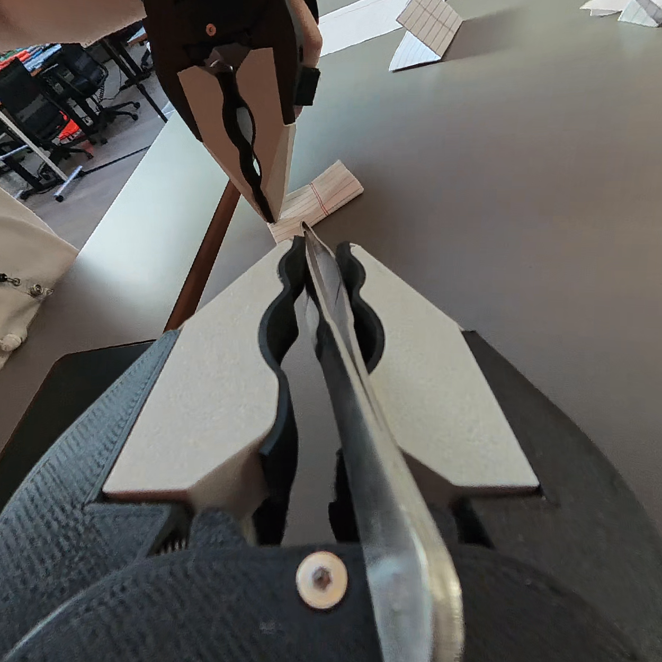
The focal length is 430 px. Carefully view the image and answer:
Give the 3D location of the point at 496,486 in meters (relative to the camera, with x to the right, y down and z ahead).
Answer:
(0.025, 0.023, 0.068)

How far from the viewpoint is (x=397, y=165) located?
0.865 ft

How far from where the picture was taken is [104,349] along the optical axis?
28.4 centimetres

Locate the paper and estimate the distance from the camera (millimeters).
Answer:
(328, 194), 275 millimeters

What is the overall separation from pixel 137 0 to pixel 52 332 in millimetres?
264

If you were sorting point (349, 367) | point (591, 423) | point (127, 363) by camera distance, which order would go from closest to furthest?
point (349, 367)
point (591, 423)
point (127, 363)

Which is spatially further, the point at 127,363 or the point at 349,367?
the point at 127,363

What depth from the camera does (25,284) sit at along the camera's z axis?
34.9 centimetres

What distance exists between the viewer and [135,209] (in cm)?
39.5

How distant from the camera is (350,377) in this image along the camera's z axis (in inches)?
3.34

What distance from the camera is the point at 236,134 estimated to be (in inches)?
9.91

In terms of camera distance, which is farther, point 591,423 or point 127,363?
point 127,363

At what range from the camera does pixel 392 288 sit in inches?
4.26

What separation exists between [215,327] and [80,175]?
4828 millimetres

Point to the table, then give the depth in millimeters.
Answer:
(592, 215), 184 millimeters

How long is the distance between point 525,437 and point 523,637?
31 mm

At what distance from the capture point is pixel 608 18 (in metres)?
0.257

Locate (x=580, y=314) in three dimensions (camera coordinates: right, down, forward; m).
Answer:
(0.095, -0.007, 0.164)
